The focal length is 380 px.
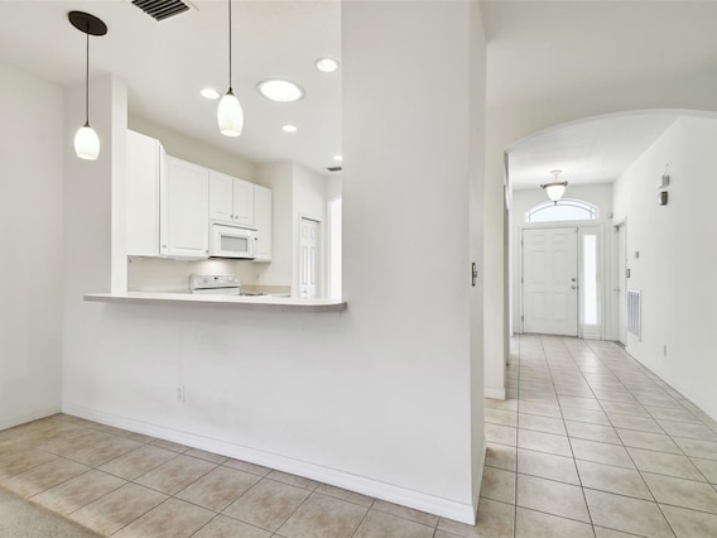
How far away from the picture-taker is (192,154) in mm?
4542

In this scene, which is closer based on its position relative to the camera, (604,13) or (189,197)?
(604,13)

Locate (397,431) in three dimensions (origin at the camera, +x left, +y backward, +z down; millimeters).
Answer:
(-199, -1921, 831)

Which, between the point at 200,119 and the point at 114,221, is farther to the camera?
the point at 200,119

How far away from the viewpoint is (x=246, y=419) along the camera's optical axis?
7.71 ft

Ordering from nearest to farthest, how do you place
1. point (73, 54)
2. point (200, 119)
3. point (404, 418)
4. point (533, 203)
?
point (404, 418) → point (73, 54) → point (200, 119) → point (533, 203)

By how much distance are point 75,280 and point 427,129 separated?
10.4 ft

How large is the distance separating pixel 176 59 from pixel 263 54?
0.67 meters

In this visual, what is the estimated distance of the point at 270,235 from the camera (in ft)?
17.9

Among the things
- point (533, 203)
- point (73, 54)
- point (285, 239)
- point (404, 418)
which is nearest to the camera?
point (404, 418)

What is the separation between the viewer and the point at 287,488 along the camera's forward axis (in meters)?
2.08

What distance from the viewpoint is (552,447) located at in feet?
8.41

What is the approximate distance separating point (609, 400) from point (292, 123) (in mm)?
4182

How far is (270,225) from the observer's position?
5.47 metres

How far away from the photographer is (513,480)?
7.08ft

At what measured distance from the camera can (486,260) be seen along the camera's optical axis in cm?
356

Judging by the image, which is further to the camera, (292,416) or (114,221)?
(114,221)

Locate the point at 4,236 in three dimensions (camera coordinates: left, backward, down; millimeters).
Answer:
(2739, -2936, -249)

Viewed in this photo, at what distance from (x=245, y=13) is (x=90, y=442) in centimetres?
305

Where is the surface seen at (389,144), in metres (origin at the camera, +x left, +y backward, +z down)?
(-0.16, -1.95, -0.65)

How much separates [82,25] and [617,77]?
3840 mm

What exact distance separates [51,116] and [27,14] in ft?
3.51

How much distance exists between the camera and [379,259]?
197 centimetres
